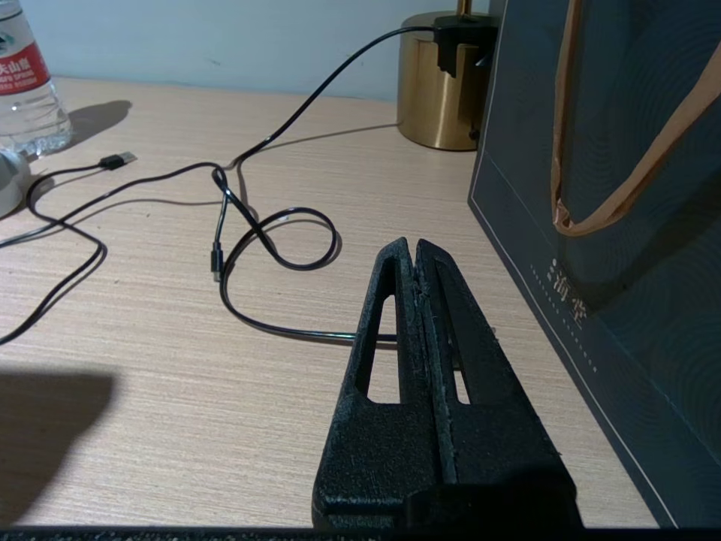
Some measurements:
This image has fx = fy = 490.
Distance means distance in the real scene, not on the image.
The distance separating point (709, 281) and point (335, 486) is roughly 17.5cm.
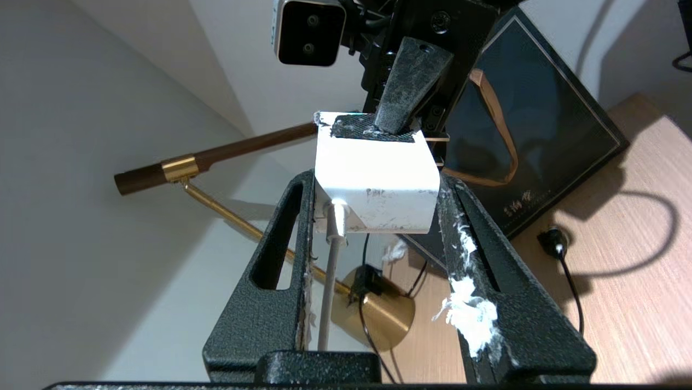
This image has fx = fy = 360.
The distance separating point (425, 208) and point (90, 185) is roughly 51.5cm.
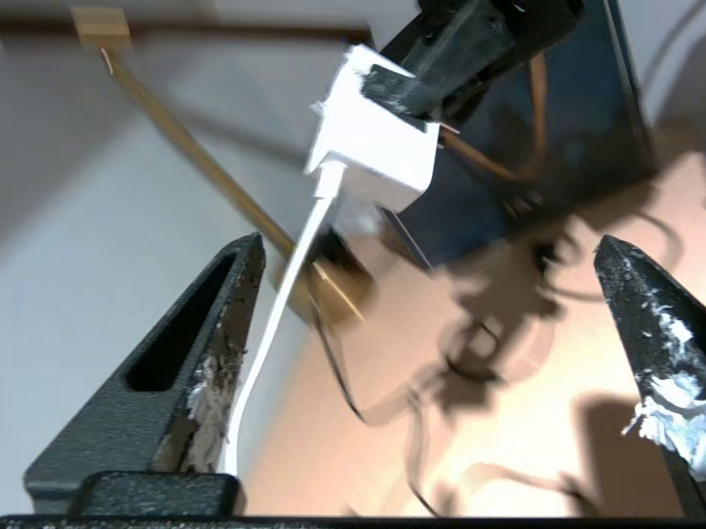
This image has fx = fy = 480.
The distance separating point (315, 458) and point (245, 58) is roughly 54.3cm.
